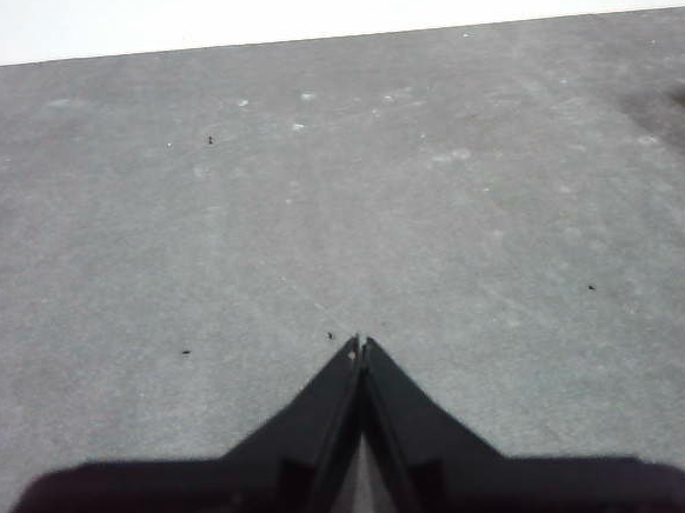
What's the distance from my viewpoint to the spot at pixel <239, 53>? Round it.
25 inches.

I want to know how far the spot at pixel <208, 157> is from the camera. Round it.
17 inches.

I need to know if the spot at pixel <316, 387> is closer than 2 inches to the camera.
Nope.

